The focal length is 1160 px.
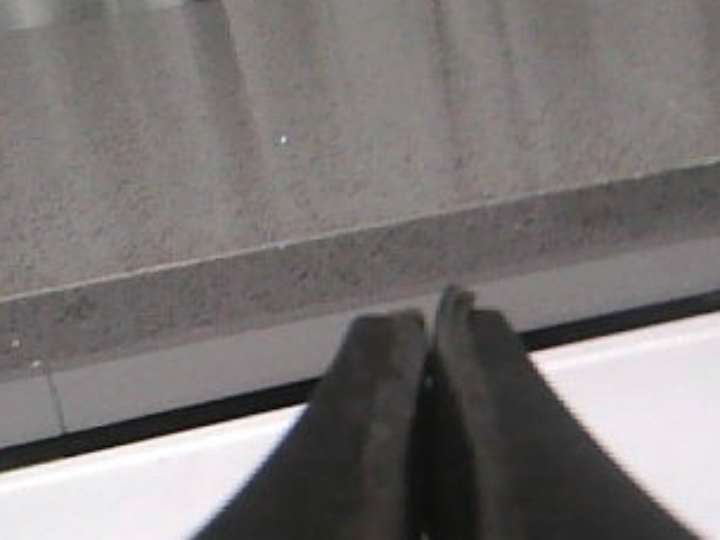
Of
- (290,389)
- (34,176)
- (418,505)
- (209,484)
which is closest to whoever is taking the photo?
(418,505)

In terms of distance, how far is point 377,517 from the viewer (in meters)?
0.08

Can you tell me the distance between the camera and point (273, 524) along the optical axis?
0.08 meters

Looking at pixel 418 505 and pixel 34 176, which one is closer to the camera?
pixel 418 505

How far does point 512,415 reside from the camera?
9.8cm

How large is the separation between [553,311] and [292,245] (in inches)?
6.01

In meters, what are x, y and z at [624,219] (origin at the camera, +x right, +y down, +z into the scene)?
(0.139, -0.026, 0.607)

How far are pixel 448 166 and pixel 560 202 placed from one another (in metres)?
0.07

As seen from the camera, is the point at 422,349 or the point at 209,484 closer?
the point at 422,349

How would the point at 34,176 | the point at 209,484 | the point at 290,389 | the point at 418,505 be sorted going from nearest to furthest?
the point at 418,505
the point at 209,484
the point at 290,389
the point at 34,176

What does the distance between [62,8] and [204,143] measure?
0.48m

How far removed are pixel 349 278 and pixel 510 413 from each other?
50.1 centimetres

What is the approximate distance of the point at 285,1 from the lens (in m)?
1.09

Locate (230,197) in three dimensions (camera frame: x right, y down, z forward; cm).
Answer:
(-7.2, -4.0, 65.1)

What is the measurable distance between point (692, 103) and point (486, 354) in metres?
0.60

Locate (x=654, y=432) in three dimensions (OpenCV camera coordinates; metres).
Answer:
(0.140, 0.076, 0.560)

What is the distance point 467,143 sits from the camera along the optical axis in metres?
0.67

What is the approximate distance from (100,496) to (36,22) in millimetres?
676

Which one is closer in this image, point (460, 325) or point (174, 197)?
point (460, 325)

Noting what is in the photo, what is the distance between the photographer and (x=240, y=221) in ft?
2.03

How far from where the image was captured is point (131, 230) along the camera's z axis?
628mm

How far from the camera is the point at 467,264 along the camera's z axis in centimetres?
60.5

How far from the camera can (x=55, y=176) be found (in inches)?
28.66
